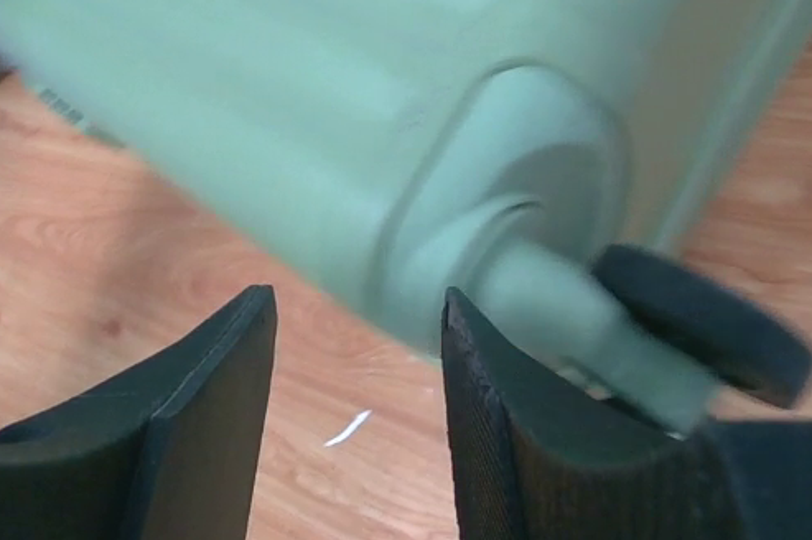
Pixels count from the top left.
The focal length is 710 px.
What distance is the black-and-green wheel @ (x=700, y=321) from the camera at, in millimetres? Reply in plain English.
Looking through the camera, the black-and-green wheel @ (x=700, y=321) is about 145 millimetres away.

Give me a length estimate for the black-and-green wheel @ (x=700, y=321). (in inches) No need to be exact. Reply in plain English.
End to end, the black-and-green wheel @ (x=700, y=321) spans about 2 inches.

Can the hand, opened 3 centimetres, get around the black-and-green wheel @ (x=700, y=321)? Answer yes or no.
Yes

